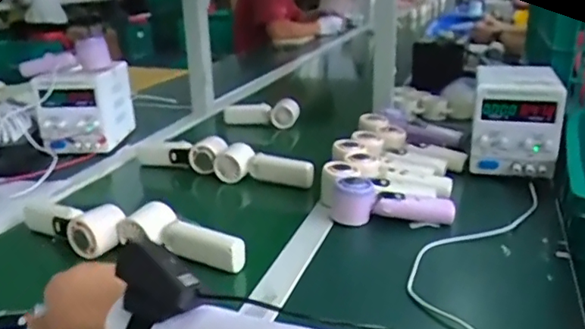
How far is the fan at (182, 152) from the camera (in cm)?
103.0
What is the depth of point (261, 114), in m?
1.274
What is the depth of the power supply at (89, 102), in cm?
113.7
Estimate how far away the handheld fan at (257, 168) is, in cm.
92.5
